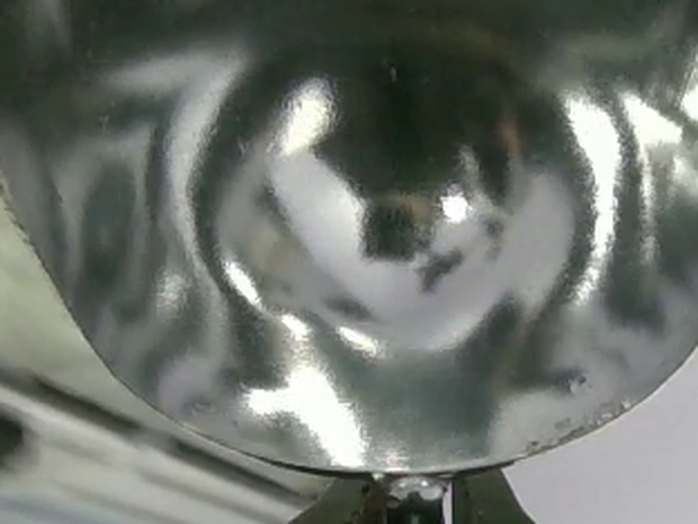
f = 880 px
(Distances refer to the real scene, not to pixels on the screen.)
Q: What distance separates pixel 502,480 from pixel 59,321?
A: 224 mm
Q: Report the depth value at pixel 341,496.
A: 113 mm
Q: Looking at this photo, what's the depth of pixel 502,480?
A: 119 mm
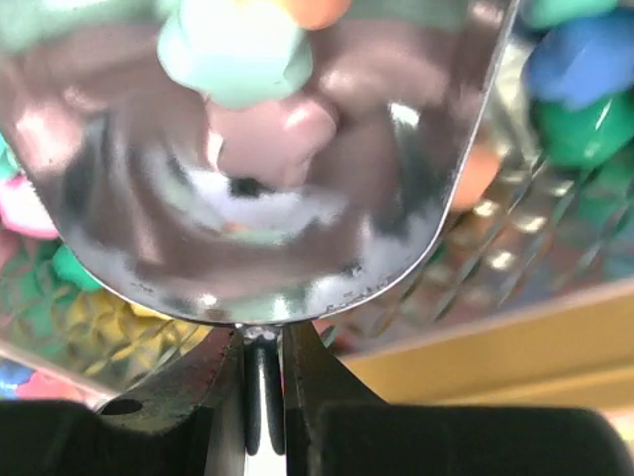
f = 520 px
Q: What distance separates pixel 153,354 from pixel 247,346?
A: 81 mm
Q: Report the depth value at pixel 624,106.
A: 119 mm
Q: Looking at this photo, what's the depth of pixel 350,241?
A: 118 mm
